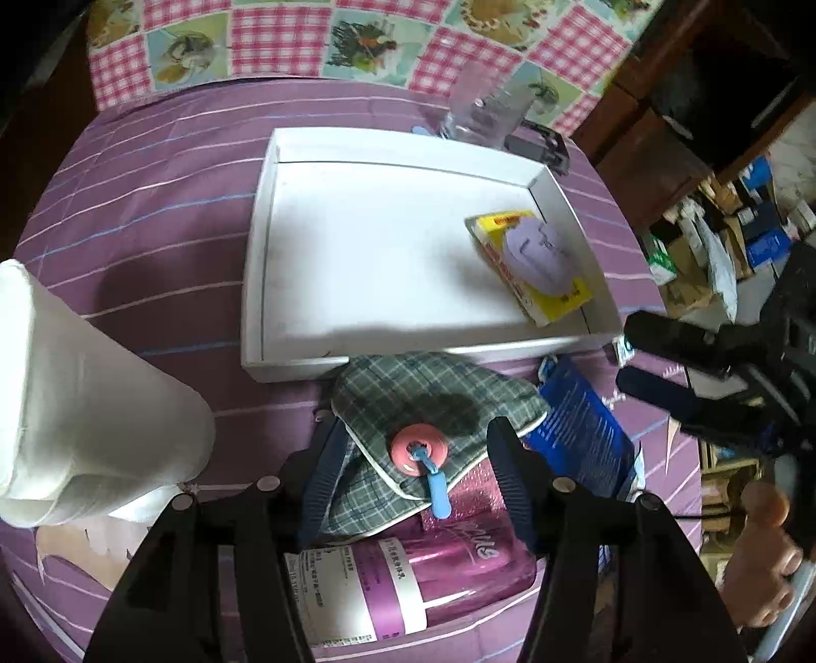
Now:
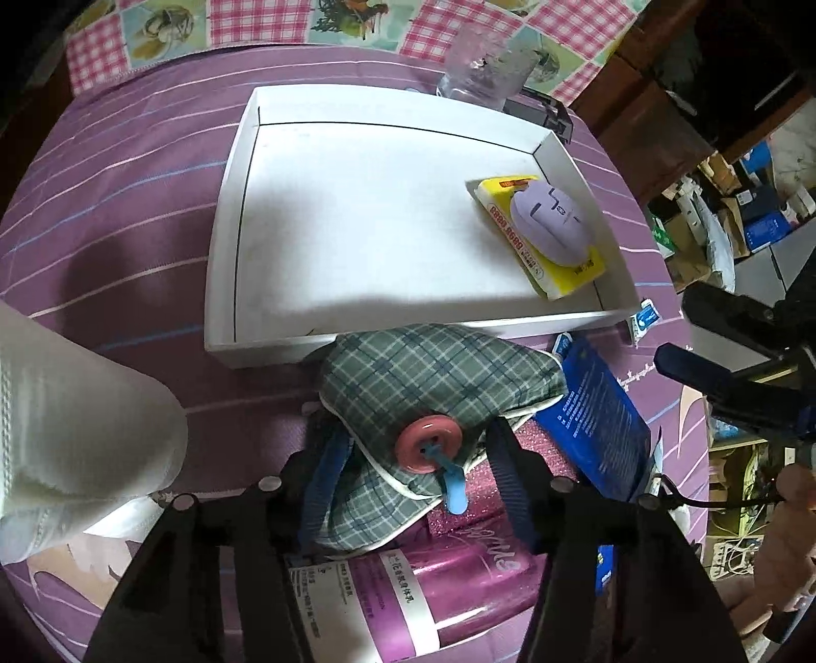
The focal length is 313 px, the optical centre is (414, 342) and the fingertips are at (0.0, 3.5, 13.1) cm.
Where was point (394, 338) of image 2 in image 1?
[397, 362]
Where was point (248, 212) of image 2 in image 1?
[272, 244]
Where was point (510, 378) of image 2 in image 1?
[490, 400]
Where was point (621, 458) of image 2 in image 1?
[601, 469]
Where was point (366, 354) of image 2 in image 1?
[374, 373]
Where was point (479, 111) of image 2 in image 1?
[480, 152]
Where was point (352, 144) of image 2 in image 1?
[363, 184]
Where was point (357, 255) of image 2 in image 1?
[366, 286]
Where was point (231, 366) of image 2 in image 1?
[261, 381]
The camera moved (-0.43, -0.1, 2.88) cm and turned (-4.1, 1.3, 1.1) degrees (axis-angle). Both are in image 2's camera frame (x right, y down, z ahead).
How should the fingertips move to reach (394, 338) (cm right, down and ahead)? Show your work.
In image 1: (397, 362)
Lens distortion: small
Corrected for the turn = (397, 362) rotated by (4.1, -1.3, -1.1) degrees = (390, 340)
Shift in x = 390 - 394 = -4 px, too small to triangulate
Depth ≈ 11.5 cm
Right of the camera = (x - centre x) * depth / focal length = (394 - 414) * 11.5 / 313 = -0.7 cm
Down from the camera = (y - centre y) * depth / focal length = (338 - 342) * 11.5 / 313 = -0.1 cm
From the fingertips = (right, down, depth) - fingertips = (-0.7, -0.1, 11.5) - (0.0, 3.5, 13.1) = (-0.7, -3.6, -1.6) cm
If I closed now, would that point be between the fingertips? no
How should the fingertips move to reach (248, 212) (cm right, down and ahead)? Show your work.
In image 1: (272, 244)
Lens distortion: too large to triangulate
Depth ≈ 16.3 cm
Right of the camera ≈ -10.3 cm
Down from the camera ≈ -8.0 cm
From the fingertips = (right, down, depth) - fingertips = (-10.3, -8.0, 16.3) - (0.0, 3.5, 13.1) = (-10.3, -11.5, 3.2) cm
If I closed now, would that point be between the fingertips? no
